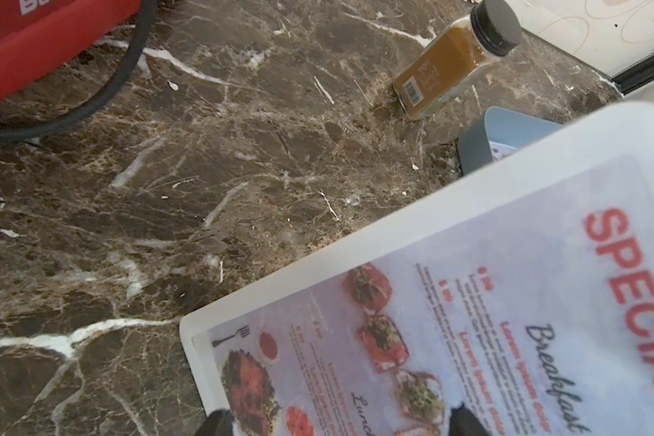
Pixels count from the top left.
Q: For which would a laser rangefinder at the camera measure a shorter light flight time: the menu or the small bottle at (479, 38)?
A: The menu
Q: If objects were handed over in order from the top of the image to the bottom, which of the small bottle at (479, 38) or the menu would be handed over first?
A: The small bottle
